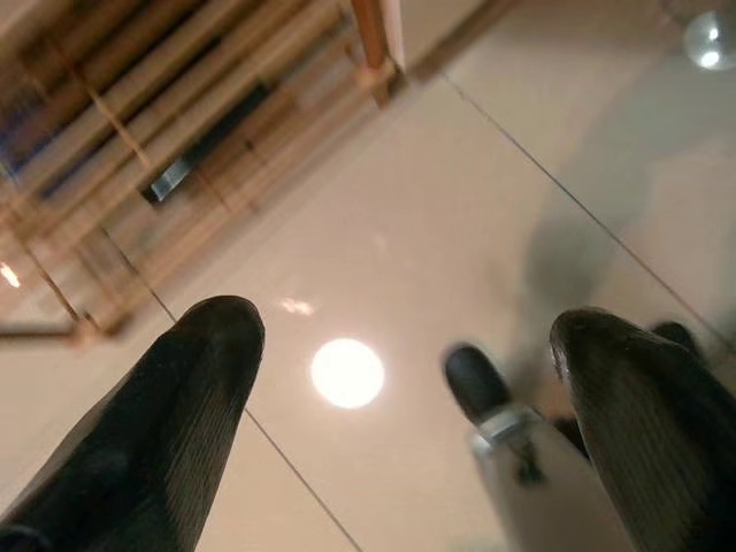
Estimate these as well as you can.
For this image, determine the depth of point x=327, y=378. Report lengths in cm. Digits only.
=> 67.7
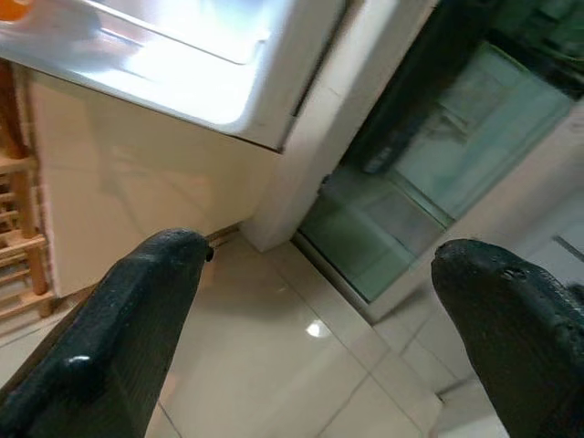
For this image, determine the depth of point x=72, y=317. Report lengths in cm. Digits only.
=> 6.2
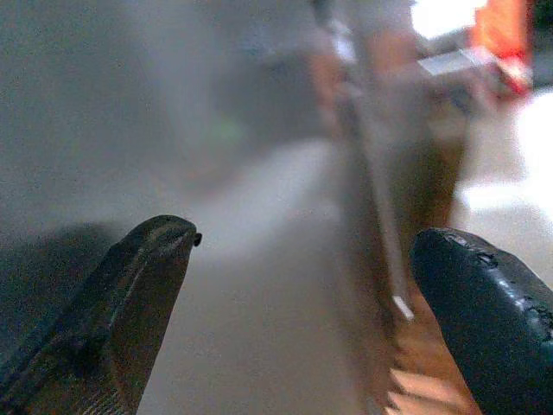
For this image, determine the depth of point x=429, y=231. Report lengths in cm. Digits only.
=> 10.0
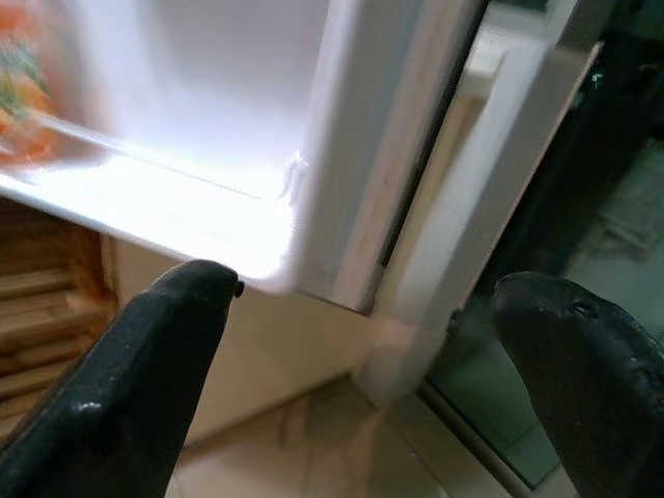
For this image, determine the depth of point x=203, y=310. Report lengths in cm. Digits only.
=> 8.2
